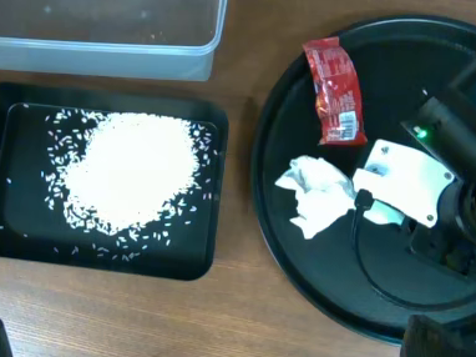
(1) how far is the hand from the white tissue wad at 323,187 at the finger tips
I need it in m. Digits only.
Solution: 0.354
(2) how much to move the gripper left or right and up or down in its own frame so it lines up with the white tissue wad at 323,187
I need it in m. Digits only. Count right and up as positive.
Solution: [0.119, -0.108]
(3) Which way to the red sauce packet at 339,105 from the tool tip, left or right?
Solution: right
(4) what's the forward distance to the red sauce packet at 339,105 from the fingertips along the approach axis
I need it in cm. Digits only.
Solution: 36.0
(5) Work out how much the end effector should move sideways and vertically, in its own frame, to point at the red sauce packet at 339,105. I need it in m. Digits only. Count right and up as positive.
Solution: [0.138, -0.032]
